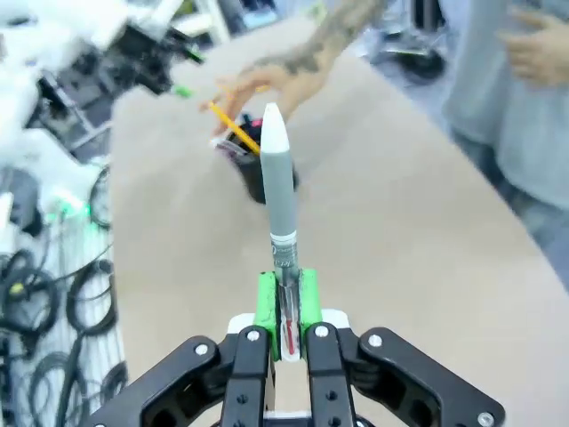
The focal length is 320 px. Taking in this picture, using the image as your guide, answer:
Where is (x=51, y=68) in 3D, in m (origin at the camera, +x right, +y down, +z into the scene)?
(-0.407, -0.263, 0.406)

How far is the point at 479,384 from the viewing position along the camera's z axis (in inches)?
11.27

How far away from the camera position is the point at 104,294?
61.3cm

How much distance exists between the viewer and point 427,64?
1.895 m

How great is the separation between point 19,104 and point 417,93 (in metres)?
1.992

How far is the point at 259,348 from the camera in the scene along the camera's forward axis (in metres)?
0.094

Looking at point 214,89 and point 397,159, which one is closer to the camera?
point 397,159

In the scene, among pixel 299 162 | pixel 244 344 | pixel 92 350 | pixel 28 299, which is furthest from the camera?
pixel 28 299

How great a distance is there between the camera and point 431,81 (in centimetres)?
182.5

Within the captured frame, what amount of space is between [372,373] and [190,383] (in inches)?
2.17

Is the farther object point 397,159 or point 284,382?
point 397,159

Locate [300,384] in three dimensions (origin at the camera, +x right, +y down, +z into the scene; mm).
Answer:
(17, 187, 336)

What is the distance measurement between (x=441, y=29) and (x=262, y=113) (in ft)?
7.247

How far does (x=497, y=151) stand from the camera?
1.655 feet

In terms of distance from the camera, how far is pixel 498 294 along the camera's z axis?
1.096 feet

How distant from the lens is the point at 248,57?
0.715 meters

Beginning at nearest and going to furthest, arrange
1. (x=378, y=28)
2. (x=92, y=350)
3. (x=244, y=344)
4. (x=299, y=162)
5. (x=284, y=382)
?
(x=244, y=344)
(x=284, y=382)
(x=299, y=162)
(x=92, y=350)
(x=378, y=28)

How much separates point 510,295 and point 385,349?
1.159ft

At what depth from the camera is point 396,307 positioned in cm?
36.0

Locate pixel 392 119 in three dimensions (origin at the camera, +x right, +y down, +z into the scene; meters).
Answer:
(0.183, -0.174, 0.515)

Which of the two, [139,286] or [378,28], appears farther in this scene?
[378,28]

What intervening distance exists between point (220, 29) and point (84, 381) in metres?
1.625

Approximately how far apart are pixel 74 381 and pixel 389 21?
8.977 feet
